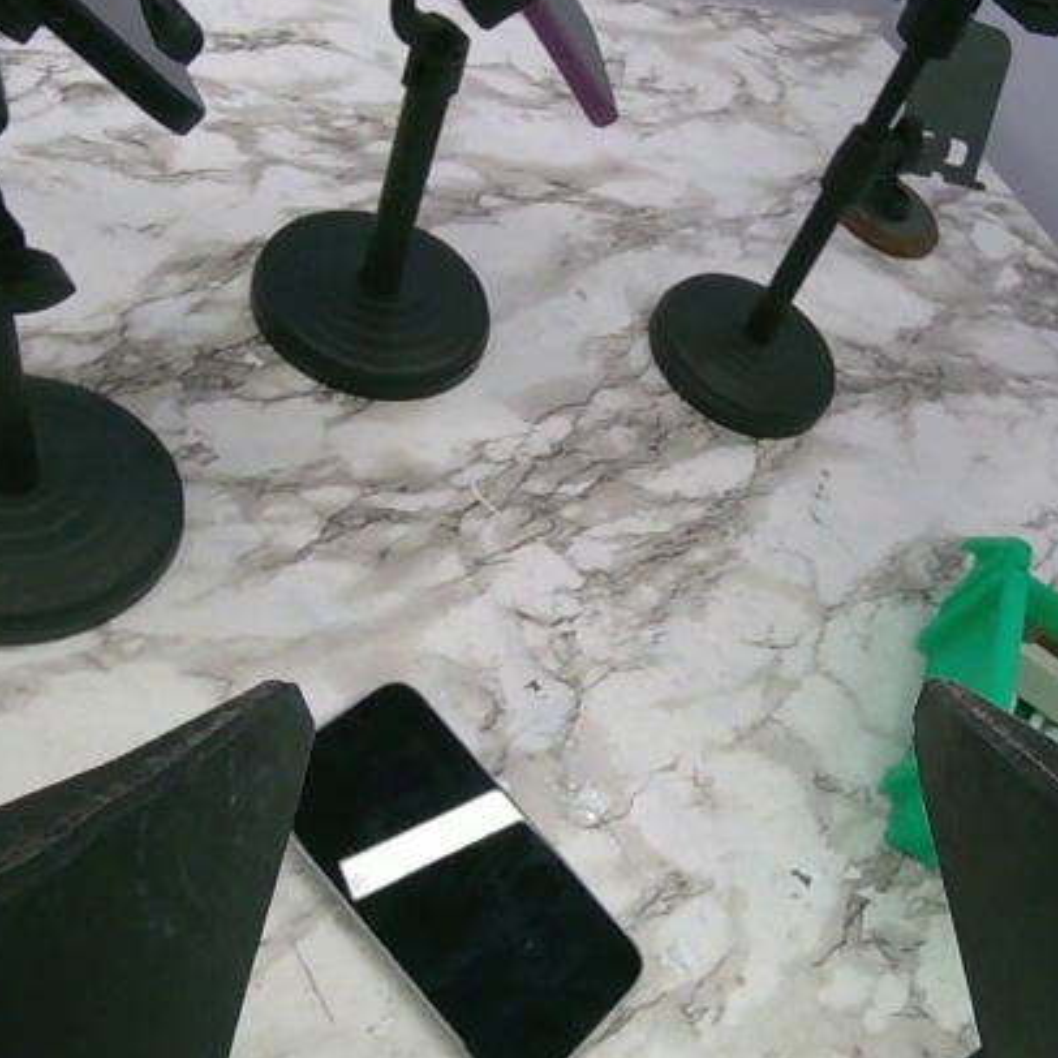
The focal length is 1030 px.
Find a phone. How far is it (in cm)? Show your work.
Position in the image: (415, 835)
Edges: (384, 948), (528, 824)
Size in pixels = sqrt((528 - 384)^2 + (948 - 824)^2) = 190 px
Actual size: about 6.7 cm
Distance from the camera = focal length * actual size / size in pixels = 1030 * 6.7 / 190 = 36.3 cm
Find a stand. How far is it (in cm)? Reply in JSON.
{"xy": [3, 504], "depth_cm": 35.9}
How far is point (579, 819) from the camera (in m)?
0.402
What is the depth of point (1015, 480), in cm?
63.1
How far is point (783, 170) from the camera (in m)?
0.717
